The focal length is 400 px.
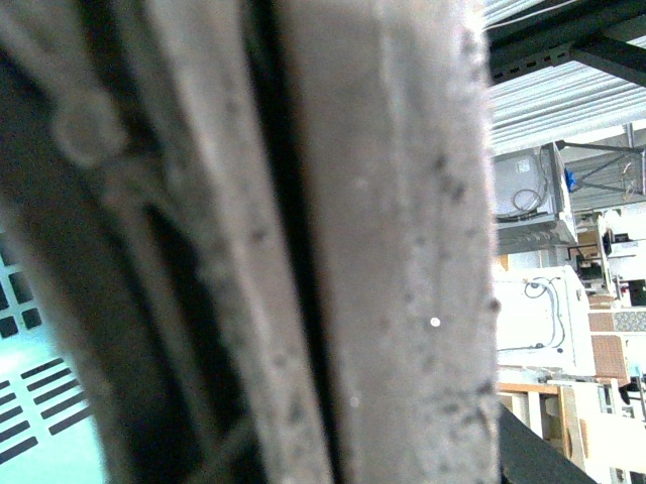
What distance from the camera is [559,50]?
2.083ft
